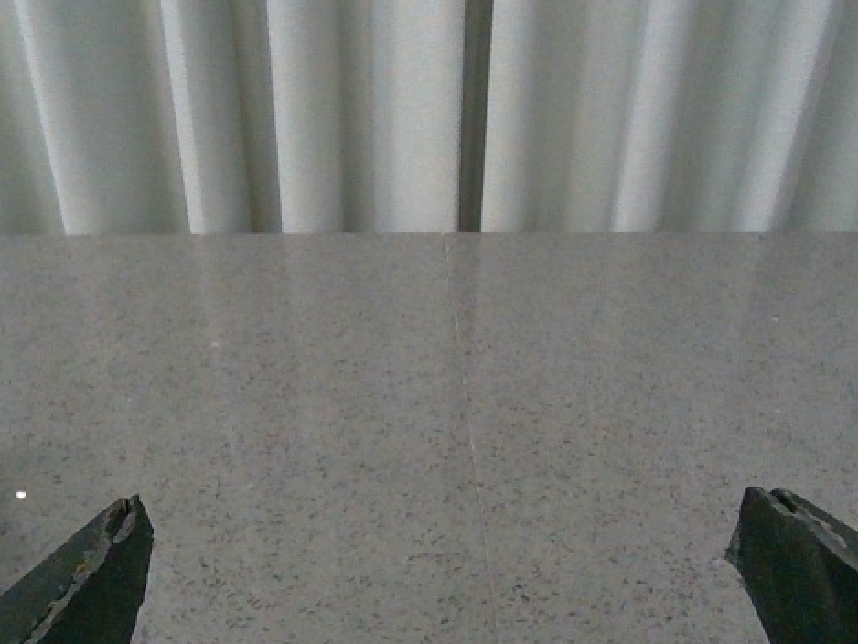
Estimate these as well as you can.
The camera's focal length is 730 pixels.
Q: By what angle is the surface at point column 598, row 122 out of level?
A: Around 89°.
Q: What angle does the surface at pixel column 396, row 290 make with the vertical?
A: Around 90°.
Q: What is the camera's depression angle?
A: Around 27°.
